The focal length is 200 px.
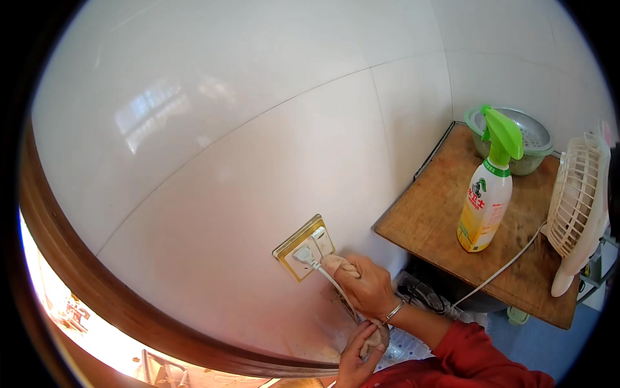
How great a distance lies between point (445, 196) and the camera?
1.279 ft

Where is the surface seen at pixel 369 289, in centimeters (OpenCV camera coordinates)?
(7.3, 15.0, 27.8)

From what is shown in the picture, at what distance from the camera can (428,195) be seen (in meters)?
0.406

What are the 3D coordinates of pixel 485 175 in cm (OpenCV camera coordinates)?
(21.9, -2.4, 19.9)

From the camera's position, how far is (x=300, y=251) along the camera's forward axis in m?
0.257

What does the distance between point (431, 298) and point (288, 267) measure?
0.558 metres

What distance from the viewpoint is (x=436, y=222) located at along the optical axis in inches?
13.60

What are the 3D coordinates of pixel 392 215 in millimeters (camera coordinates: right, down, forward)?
(145, 47, 393)

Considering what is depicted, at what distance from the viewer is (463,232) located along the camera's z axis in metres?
0.275

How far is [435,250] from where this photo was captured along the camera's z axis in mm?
301

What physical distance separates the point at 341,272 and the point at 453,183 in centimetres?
34.8

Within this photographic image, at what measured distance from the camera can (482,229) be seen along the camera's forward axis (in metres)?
0.226

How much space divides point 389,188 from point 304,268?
0.241 meters

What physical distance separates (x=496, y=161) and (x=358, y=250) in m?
0.297

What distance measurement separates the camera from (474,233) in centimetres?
24.1

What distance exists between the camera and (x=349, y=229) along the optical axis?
1.174 feet
